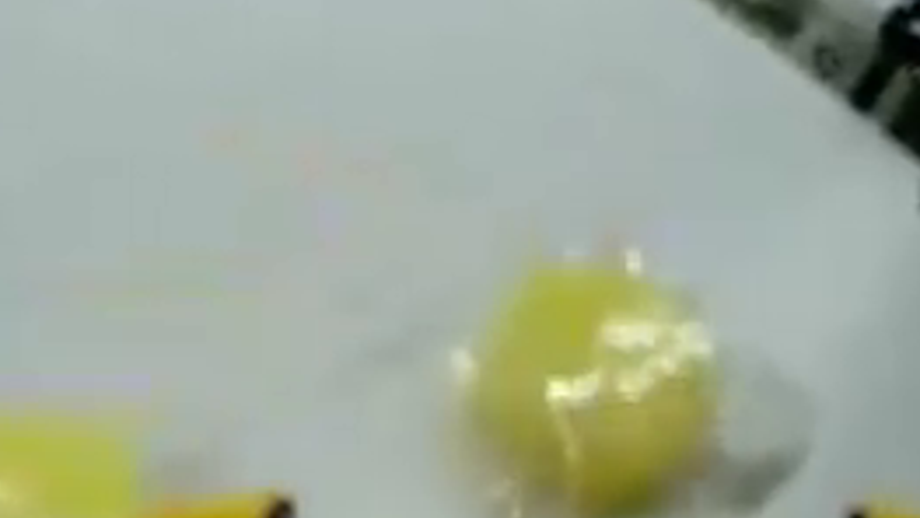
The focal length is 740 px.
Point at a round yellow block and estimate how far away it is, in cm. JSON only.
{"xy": [592, 393], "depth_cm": 19.9}
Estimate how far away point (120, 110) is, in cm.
26.5
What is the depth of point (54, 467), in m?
0.11
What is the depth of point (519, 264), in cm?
30.0
